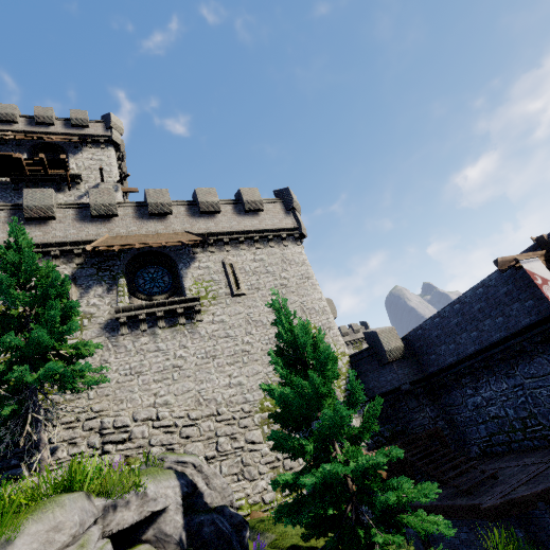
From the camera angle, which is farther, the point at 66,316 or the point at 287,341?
the point at 66,316

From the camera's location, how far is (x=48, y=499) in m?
6.38

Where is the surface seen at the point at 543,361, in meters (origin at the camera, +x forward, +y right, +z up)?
(13.46, 11.04, -3.59)

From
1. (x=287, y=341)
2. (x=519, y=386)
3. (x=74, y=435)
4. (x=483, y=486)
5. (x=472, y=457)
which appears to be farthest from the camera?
(x=472, y=457)

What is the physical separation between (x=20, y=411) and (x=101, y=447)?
3.41 metres

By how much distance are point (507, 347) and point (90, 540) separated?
52.0 feet

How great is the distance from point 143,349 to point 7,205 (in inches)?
423

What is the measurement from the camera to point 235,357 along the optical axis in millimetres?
17563

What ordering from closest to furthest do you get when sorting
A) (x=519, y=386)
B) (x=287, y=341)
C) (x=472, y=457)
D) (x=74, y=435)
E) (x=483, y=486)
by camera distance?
(x=287, y=341) → (x=483, y=486) → (x=74, y=435) → (x=519, y=386) → (x=472, y=457)

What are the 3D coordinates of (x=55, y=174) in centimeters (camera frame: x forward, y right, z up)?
(2702, -1688, 772)

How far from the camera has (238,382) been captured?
1690cm

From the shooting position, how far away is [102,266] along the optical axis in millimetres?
18386

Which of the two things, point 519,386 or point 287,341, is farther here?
point 519,386

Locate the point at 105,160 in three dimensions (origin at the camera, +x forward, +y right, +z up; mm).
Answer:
(29908, -14491, 9767)

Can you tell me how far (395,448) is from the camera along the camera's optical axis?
740 cm

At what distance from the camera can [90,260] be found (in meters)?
18.4

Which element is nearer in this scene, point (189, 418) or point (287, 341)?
point (287, 341)

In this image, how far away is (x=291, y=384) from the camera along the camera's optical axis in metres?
8.90

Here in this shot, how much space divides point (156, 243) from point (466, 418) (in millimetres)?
19310

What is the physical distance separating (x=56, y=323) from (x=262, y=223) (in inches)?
552

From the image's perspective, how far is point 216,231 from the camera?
21316 mm

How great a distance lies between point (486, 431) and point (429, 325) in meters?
5.67

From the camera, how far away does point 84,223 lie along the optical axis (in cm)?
1909
